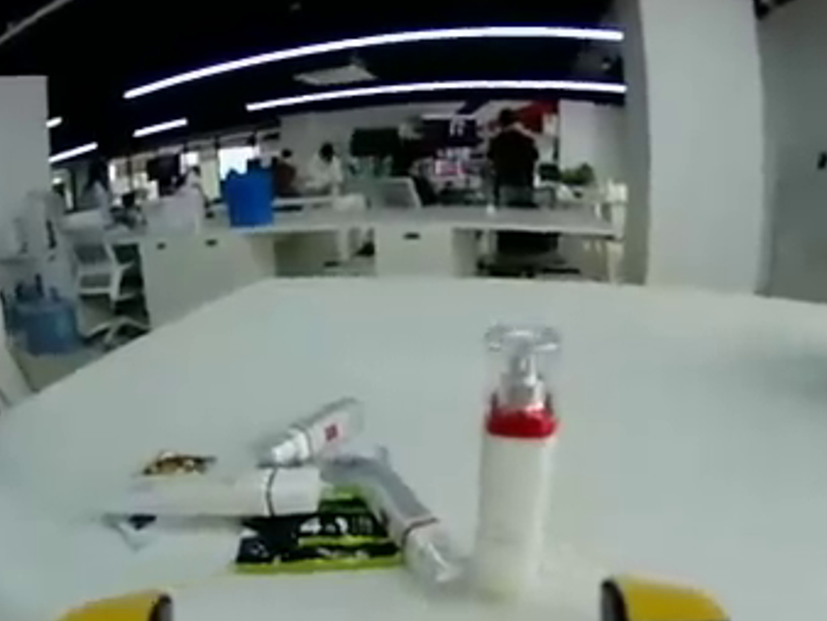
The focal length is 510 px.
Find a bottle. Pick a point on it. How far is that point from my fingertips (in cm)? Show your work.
Where the fingertips would meet: pixel (426, 575), depth ≈ 12.8 cm
Bottle: pixel (522, 416), depth ≈ 25.0 cm
Ahead = object depth − fingertip depth = 25.0 − 12.8 = 12.2 cm
Right of the fingertips ≈ 5.8 cm
Down from the fingertips ≈ -3.0 cm
Total distance = √(ahead² + right² + down²) = √(12.2² + 5.8² + (-3.0)²) = 13.8 cm
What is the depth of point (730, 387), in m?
0.55
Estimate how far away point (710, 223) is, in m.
2.25
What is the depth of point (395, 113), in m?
5.35
